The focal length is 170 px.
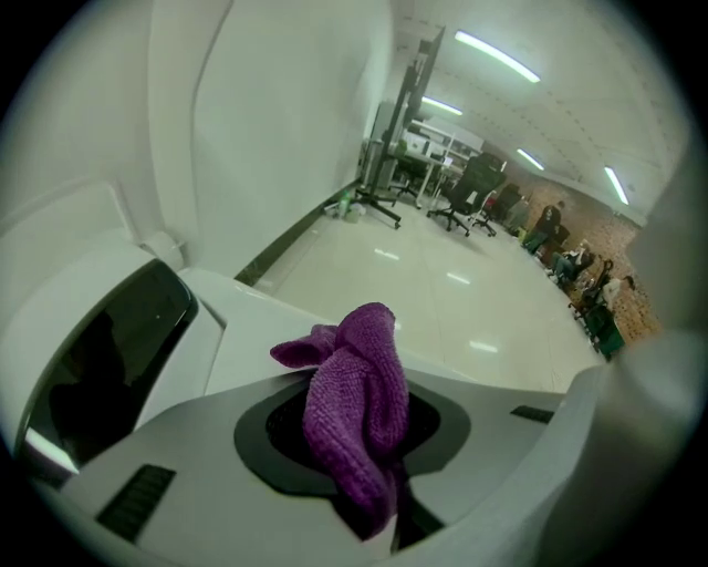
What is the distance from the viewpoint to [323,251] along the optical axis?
99.3 cm

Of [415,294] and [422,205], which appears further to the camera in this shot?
[422,205]

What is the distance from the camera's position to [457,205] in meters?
1.72

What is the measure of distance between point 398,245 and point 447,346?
83.5 centimetres

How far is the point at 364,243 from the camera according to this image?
1.18 metres

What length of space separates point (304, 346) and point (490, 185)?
232.0 centimetres

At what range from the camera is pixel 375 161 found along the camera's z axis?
6.794 feet

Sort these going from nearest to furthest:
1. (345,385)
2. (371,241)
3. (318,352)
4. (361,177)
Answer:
(345,385) < (318,352) < (371,241) < (361,177)

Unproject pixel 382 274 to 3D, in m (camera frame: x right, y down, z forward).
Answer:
(0.166, -0.049, 0.971)

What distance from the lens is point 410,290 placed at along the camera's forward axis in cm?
92.3

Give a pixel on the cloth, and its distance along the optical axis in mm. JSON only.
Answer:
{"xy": [358, 410], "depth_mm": 62}

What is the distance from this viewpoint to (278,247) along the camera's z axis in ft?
2.73

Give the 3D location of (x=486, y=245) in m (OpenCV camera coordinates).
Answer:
(1.875, -0.527, 1.985)

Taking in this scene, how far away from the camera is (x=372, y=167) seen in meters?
2.16

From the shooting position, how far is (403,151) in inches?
53.93

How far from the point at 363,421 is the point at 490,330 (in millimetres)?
1144

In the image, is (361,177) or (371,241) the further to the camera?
(361,177)

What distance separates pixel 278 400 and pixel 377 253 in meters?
1.11
